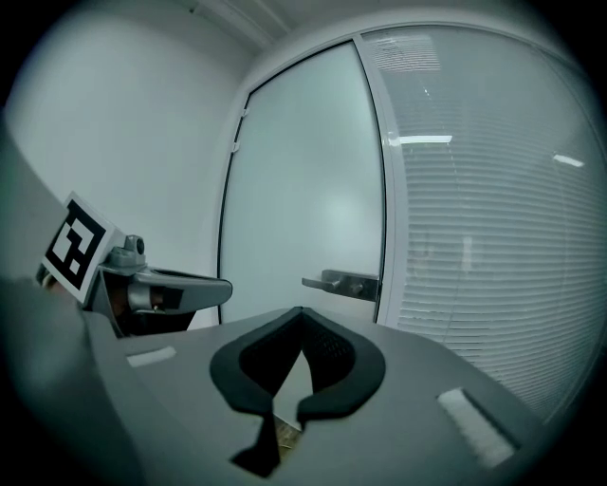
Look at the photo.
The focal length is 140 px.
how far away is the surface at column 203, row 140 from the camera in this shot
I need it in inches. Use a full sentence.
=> From the lens, the surface at column 203, row 140 is about 28.2 inches away.
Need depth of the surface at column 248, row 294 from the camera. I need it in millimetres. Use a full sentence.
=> The surface at column 248, row 294 lies at roughly 618 millimetres from the camera.
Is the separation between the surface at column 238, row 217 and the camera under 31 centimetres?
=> no
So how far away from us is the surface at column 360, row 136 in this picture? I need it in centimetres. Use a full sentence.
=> The distance from the camera to the surface at column 360, row 136 is 37.2 centimetres.
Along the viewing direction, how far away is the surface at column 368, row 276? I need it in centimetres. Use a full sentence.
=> The distance from the camera to the surface at column 368, row 276 is 35.3 centimetres.
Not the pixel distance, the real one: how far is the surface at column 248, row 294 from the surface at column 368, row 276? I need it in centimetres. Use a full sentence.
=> A straight line from the surface at column 248, row 294 to the surface at column 368, row 276 would be 52.8 centimetres long.
